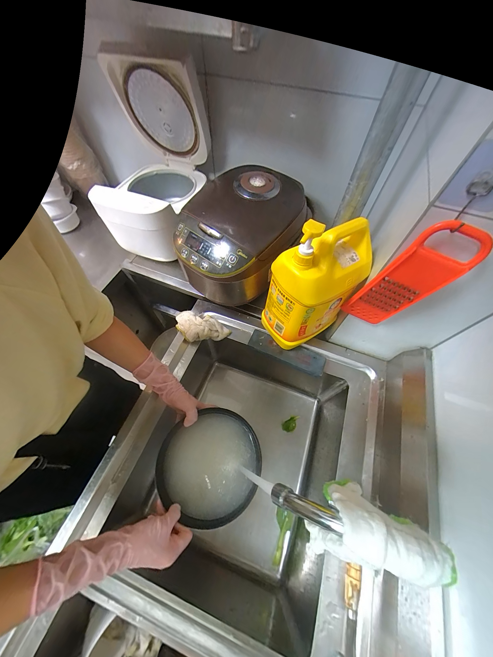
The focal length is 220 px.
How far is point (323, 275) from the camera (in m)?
0.41
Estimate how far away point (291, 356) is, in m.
0.57
